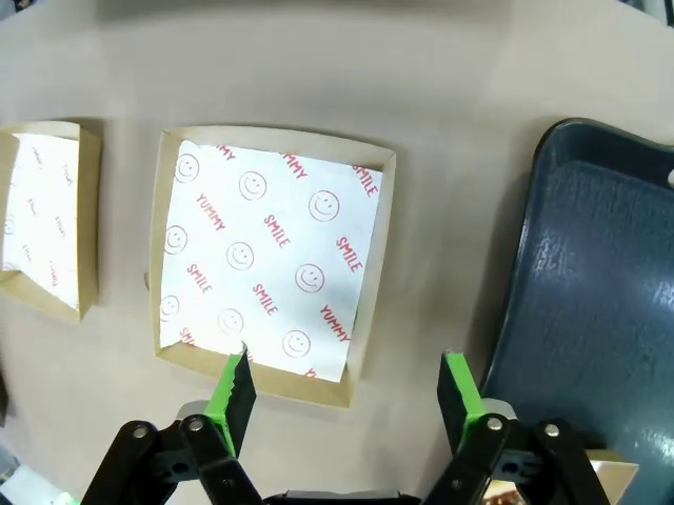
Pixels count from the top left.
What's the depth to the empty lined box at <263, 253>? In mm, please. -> 227 millimeters
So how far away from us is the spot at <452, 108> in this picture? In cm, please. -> 19.3 centimeters
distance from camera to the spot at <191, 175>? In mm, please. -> 222 millimeters
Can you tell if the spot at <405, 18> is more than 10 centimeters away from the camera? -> Yes
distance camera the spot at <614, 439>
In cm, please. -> 20.8 centimeters
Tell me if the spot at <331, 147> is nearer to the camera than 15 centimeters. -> No
